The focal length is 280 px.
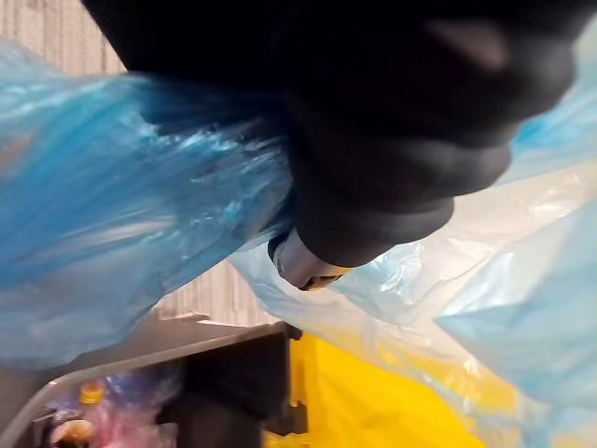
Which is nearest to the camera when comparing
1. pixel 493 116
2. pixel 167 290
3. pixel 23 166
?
pixel 493 116

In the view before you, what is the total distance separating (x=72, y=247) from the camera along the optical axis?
83 millimetres

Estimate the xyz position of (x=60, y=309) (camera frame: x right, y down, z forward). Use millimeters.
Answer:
(-85, 27, 97)

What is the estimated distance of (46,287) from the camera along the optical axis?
90mm

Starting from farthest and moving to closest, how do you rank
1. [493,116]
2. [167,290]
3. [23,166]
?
[167,290]
[23,166]
[493,116]

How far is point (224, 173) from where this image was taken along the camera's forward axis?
0.269 feet

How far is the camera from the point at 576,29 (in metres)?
0.04

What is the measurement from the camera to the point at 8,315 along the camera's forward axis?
3.70 inches

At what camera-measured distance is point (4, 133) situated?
7.3 centimetres

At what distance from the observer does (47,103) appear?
7.3cm

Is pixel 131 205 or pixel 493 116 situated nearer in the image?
pixel 493 116

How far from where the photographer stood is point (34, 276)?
86 mm

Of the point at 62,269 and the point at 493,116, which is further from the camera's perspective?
the point at 62,269

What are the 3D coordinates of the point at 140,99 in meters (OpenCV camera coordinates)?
(-0.042, -0.034, 0.072)

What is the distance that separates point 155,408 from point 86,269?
1.619 ft

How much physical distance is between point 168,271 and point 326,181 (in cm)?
6.4

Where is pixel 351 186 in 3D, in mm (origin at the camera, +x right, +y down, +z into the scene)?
(11, -11, 66)

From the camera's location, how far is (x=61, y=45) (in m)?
0.49

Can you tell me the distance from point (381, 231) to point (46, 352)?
0.14 m

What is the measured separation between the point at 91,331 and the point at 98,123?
0.256 ft

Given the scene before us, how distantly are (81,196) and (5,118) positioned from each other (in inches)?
1.07

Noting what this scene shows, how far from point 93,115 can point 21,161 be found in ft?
0.08

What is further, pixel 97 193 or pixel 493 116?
pixel 97 193
